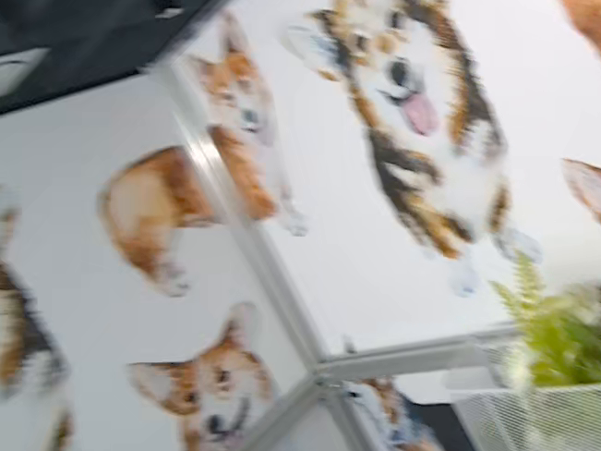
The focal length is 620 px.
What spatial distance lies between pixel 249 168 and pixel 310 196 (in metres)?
0.121

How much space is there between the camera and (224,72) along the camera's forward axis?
0.933 metres

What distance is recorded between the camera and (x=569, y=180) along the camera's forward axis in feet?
1.969

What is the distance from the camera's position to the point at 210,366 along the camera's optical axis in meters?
0.990

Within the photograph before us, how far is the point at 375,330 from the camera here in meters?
0.938

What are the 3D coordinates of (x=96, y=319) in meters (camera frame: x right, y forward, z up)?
(-0.254, 0.939, -0.116)

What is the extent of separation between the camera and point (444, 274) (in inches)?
31.01

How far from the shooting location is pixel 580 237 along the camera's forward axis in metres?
0.618

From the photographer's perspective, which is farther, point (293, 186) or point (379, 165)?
point (293, 186)

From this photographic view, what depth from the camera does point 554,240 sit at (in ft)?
2.117

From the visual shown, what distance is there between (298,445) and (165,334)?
10.33 inches

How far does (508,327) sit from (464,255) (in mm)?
102

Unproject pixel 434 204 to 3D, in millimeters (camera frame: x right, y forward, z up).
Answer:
(167, 750, 24)

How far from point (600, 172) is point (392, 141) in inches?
10.46

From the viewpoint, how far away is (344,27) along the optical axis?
737 mm

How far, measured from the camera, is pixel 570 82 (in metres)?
0.558

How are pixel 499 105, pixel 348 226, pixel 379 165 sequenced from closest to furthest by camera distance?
pixel 499 105, pixel 379 165, pixel 348 226

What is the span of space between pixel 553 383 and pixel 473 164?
248 millimetres

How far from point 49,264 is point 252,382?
1.035 feet

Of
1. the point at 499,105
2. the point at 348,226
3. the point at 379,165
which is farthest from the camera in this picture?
the point at 348,226

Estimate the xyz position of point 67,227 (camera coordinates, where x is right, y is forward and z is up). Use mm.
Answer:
(-292, 948, -2)

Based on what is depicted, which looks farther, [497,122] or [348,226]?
[348,226]

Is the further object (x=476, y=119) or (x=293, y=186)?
(x=293, y=186)
